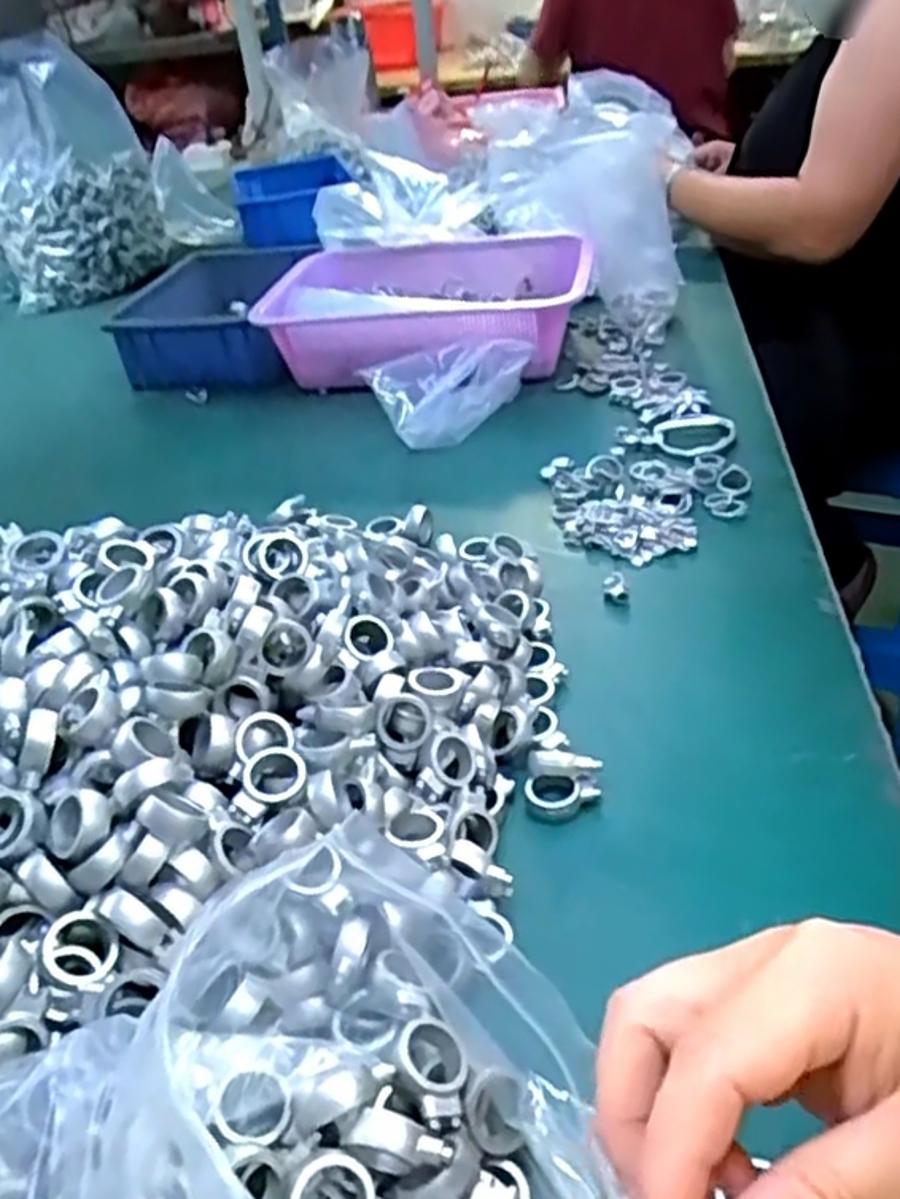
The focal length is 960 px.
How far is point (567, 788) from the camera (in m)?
0.438
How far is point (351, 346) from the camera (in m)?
0.902
